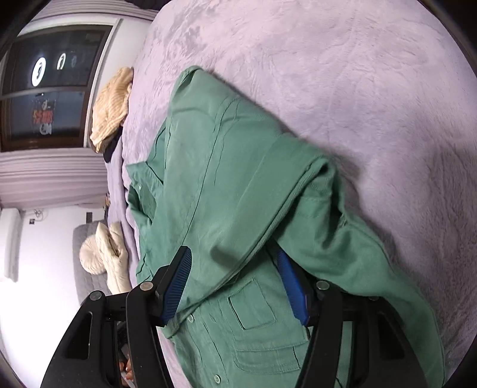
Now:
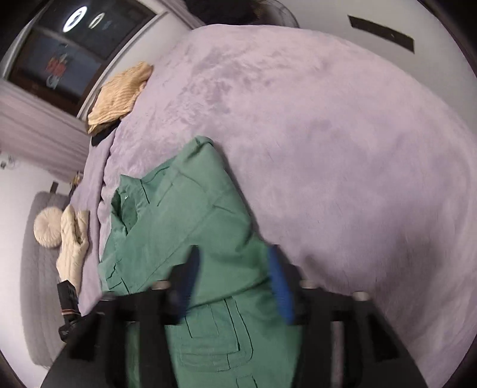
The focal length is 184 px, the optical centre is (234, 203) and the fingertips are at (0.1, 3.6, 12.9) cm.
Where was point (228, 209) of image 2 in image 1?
[240, 115]
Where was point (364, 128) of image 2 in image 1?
out of view
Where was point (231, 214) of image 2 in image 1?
[245, 119]
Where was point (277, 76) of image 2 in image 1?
out of view
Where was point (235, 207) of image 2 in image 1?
[247, 110]
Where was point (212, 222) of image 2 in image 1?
[226, 143]
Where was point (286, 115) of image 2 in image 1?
[263, 4]
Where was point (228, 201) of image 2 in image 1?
[237, 107]
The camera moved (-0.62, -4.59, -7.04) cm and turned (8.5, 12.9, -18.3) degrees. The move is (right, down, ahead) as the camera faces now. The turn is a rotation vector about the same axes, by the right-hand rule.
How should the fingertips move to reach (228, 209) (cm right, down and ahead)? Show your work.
Same point in image 1: (240, 115)
Lens distortion: small
Without the rotation = (240, 115) rotated by (-8.5, -12.9, 18.3) degrees = (222, 146)
Disparity in y = 146 - 209 = -63 px
Pixels from centre = 146 - 203 = -57 px
Depth = (focal length * move down - pixels from centre * move ahead) / disparity = (184 * (-4.59) - (-57) * (-7.04)) / (-63) = (-844.56 - 401.28) / (-63) = -1245.84 / (-63) = 19.8 cm
Right of the camera = (x - centre x) * depth / focal length = (228 - 234) * 19.8 / 184 = -0.6 cm
Down from the camera = (y - centre y) * depth / focal length = (209 - 203) * 19.8 / 184 = 0.6 cm
From the fingertips = (right, down, depth) - fingertips = (-0.6, 0.6, 19.8) - (0.1, 3.6, 12.9) = (-0.7, -3.0, 6.9) cm
Is that point where the fingertips would close? no
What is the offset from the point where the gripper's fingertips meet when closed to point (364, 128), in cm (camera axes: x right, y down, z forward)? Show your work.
Same point in image 1: out of view, so can't triangulate
Depth ~ 12.5 cm
Right of the camera ~ 11.8 cm
Down from the camera ~ -6.8 cm
From the fingertips = (right, down, depth) - fingertips = (11.8, -6.8, 12.5) - (0.1, 3.6, 12.9) = (11.7, -10.4, -0.4) cm
Is that point where the fingertips would close? no
